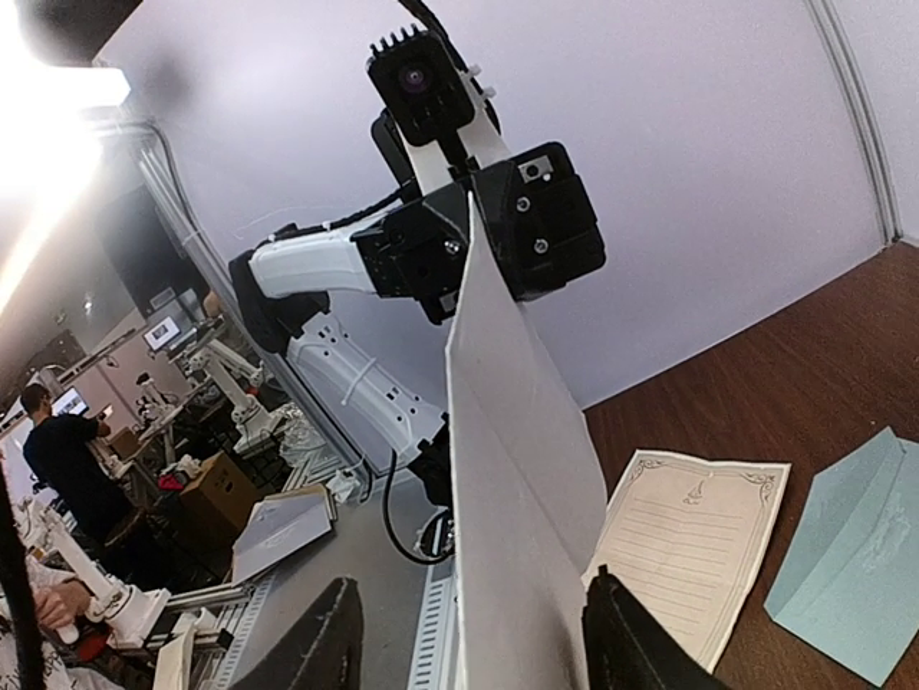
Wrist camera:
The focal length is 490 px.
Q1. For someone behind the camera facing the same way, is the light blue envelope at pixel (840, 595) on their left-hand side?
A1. no

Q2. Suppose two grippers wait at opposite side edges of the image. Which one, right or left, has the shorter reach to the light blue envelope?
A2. right

